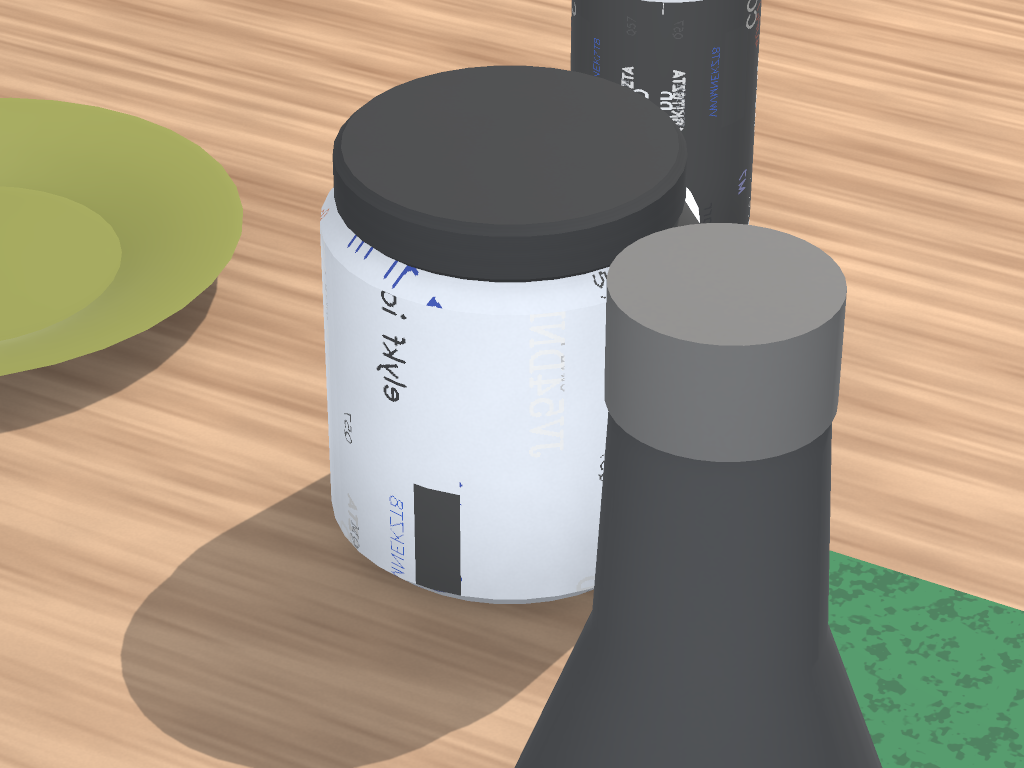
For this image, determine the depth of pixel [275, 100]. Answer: Somewhere near 89.4 cm.
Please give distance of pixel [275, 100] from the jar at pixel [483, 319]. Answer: Looks like 29.2 cm.
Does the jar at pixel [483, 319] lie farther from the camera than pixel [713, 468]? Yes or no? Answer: yes
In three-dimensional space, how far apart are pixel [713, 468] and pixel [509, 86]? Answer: Estimated: 33.5 cm.
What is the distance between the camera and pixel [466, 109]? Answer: Roughly 66.0 cm from the viewpoint.
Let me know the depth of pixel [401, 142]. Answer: The depth is 64.6 cm.
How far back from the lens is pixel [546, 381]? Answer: Depth: 63.0 cm.
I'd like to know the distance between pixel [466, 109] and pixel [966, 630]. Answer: The distance is about 17.2 cm.
